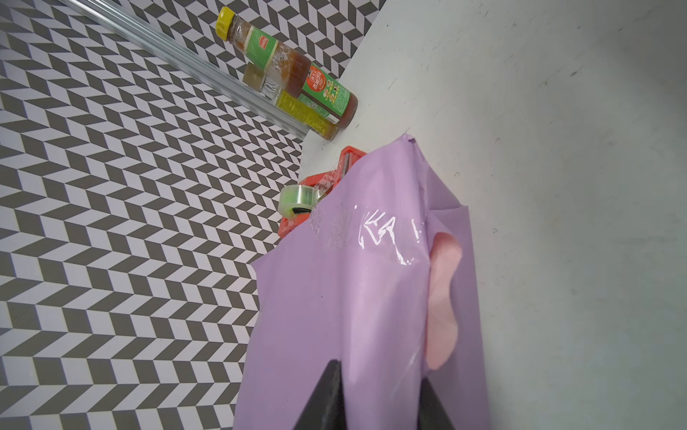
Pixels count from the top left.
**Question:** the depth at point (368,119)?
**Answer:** 33 centimeters

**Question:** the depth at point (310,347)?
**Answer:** 15 centimeters

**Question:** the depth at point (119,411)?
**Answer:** 29 centimeters

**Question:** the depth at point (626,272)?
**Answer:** 10 centimeters

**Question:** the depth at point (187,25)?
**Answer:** 55 centimeters

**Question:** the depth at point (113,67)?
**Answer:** 48 centimeters

